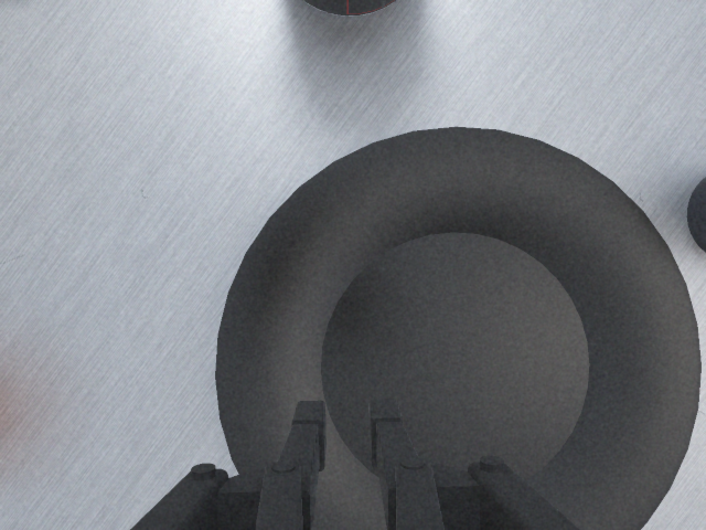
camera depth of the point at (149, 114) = 269 millimeters.
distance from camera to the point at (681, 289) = 260 millimeters.
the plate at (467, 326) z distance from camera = 269 millimeters.
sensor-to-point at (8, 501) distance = 271 millimeters.
